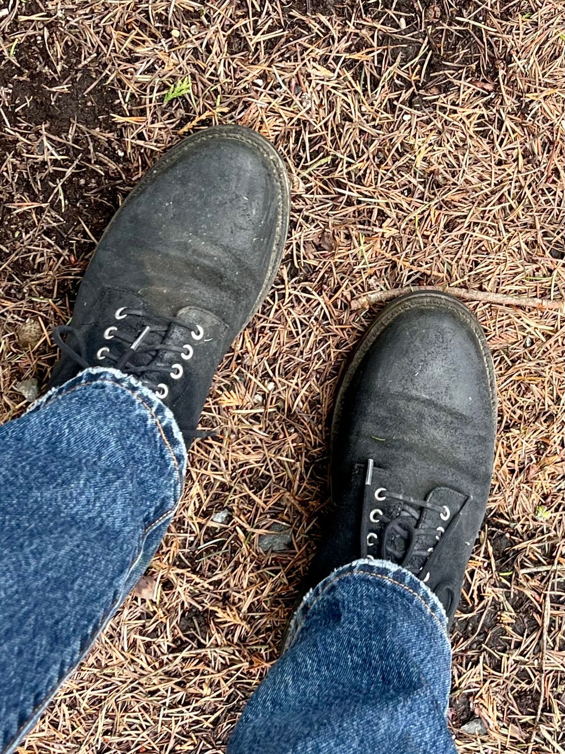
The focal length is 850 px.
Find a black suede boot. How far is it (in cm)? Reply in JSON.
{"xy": [413, 445], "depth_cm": 58.4}
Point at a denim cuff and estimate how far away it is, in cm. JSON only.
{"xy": [380, 591], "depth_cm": 50.9}
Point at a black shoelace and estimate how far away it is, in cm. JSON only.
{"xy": [137, 352], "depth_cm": 54.3}
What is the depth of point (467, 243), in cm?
57.7
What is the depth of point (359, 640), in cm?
47.5
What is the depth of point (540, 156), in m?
0.575
